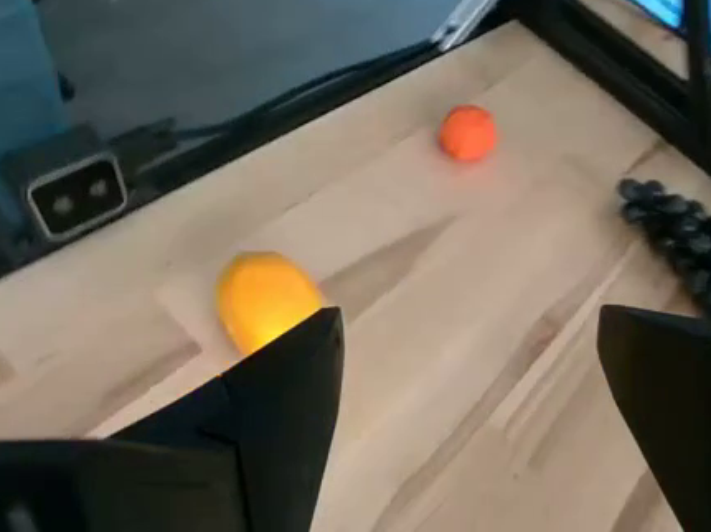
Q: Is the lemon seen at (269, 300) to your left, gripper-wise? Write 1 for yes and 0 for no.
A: 1
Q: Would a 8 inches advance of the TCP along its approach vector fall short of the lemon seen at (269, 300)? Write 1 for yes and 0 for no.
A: 0
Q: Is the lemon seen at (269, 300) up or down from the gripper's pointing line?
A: down
